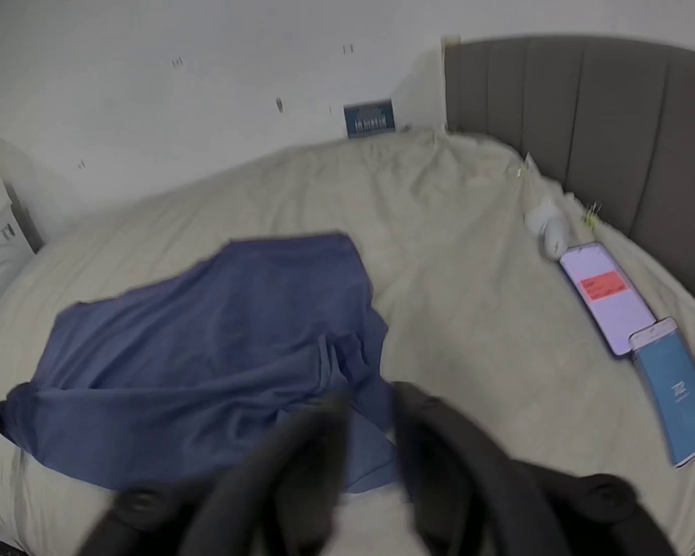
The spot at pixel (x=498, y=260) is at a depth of 0.325 m.
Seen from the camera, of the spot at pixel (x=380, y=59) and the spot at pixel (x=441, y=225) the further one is the spot at pixel (x=380, y=59).
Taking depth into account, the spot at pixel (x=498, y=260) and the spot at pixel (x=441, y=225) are 0.105 m apart.
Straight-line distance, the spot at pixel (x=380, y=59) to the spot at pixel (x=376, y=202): 0.697 m.
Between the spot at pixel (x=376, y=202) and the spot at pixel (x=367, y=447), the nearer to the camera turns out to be the spot at pixel (x=367, y=447).
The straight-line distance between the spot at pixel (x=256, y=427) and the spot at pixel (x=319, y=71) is 1.019 m.
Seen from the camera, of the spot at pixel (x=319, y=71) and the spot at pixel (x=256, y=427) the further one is the spot at pixel (x=319, y=71).
